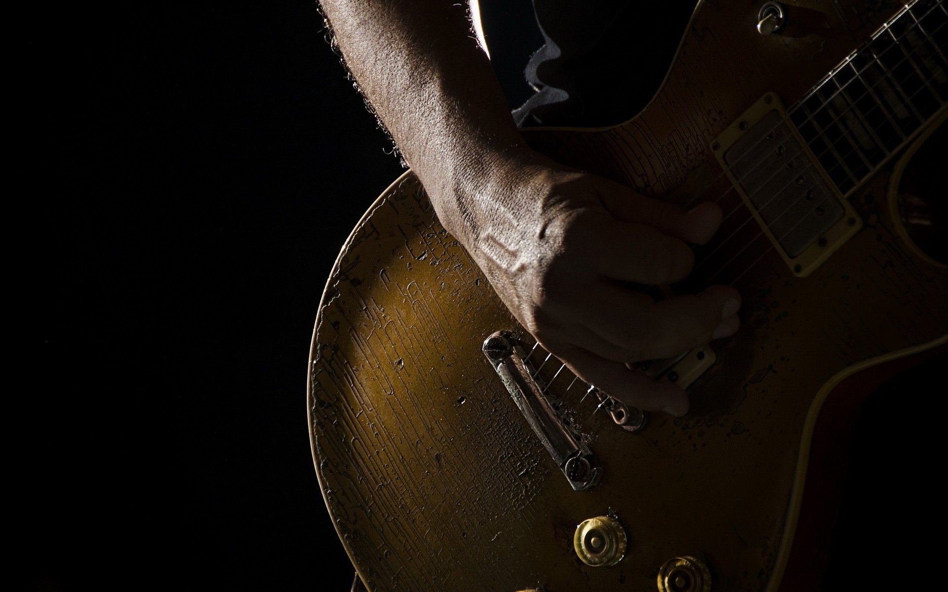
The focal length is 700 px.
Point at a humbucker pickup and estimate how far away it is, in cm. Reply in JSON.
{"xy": [785, 186], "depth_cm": 39.9}
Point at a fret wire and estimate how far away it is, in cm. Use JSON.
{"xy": [880, 105], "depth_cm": 36.7}
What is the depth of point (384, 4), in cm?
53.9
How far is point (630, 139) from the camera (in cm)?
46.8
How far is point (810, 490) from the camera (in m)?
0.400
